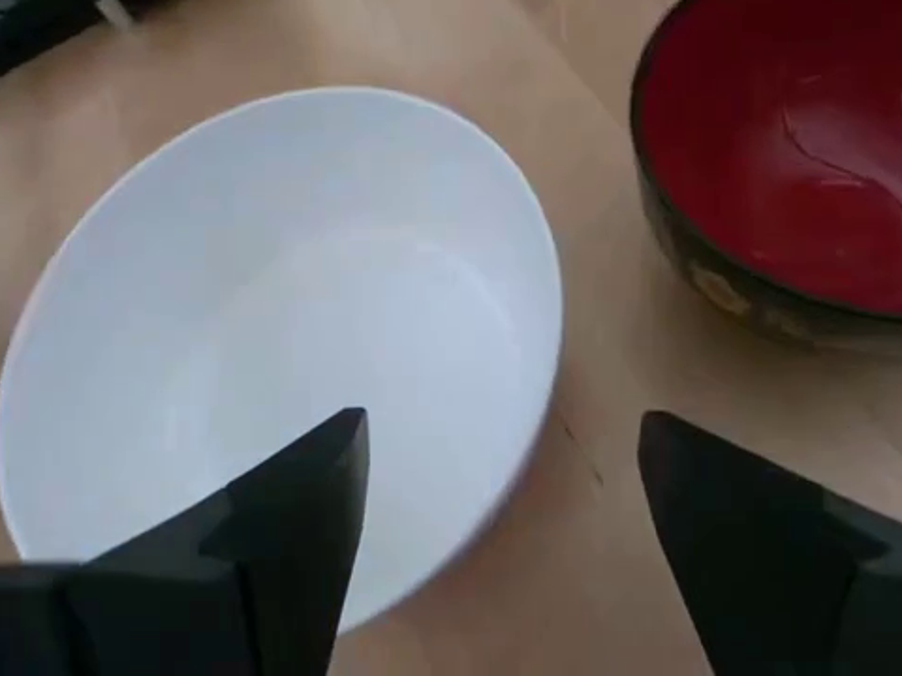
which way vertically in the image should the gripper go to back away from the small dark red bowl near 846,122, down or up?

down

If the robot picked up the white bowl near 303,273, which horizontal direction would it need to carry it to reach the small dark red bowl near 846,122?

right

To get to the small dark red bowl near 846,122, does the white bowl near 303,273 need to travel up or down in the frame?

up

